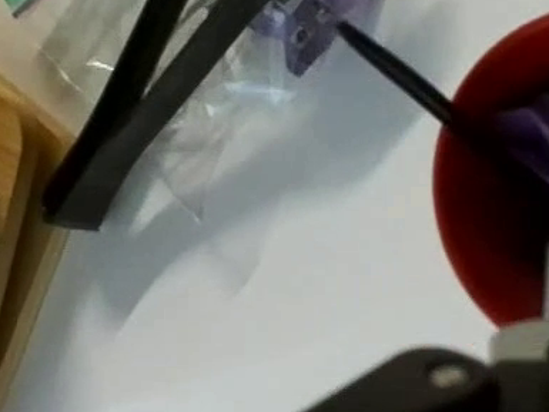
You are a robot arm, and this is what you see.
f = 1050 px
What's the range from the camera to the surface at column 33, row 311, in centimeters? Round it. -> 53cm
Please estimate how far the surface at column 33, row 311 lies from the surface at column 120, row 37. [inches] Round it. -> 6in
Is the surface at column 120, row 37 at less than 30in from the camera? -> Yes
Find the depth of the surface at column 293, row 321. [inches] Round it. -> 17in
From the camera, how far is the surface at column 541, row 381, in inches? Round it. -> 5in
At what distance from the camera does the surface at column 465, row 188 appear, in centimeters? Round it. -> 27cm
